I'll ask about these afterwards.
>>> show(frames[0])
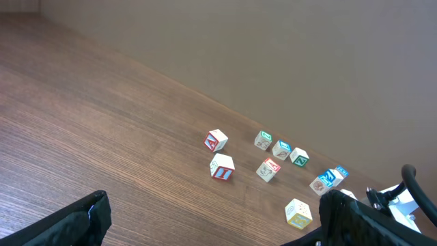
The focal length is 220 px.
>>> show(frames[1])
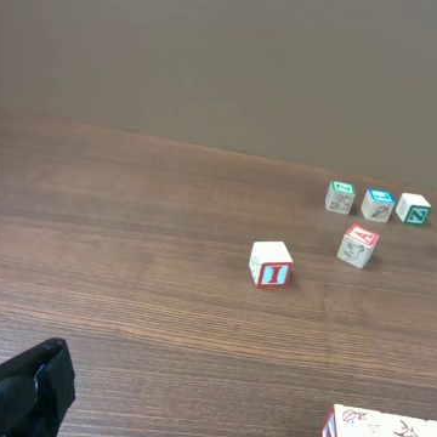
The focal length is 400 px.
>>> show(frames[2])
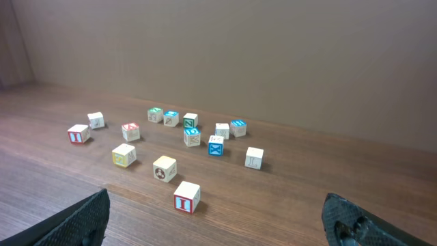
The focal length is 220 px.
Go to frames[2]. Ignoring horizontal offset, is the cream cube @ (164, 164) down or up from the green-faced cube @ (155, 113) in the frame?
down

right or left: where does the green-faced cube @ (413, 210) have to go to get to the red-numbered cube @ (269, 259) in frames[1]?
left

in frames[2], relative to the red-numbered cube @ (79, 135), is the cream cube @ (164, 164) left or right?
right

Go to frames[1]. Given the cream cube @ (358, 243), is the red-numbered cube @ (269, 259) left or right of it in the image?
left

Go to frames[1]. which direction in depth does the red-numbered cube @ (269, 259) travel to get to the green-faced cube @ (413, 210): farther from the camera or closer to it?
farther

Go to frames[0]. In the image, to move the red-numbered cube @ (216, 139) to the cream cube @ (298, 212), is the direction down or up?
down

